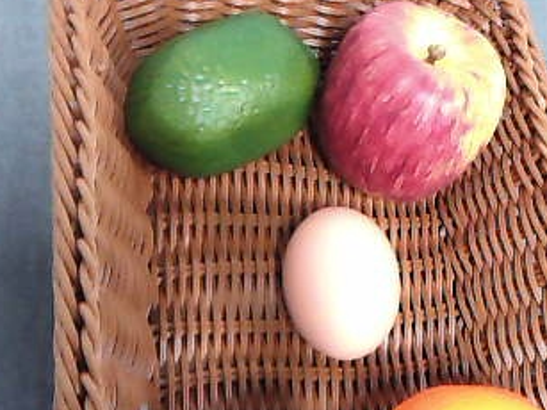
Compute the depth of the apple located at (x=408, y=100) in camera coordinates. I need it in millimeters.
296
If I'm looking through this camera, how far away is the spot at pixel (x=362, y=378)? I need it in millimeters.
313
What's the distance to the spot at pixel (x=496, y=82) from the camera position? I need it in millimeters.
309
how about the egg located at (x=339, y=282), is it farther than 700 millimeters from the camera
Nope.
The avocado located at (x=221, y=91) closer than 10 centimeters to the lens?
Nope.
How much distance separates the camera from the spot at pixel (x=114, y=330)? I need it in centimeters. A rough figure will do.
26
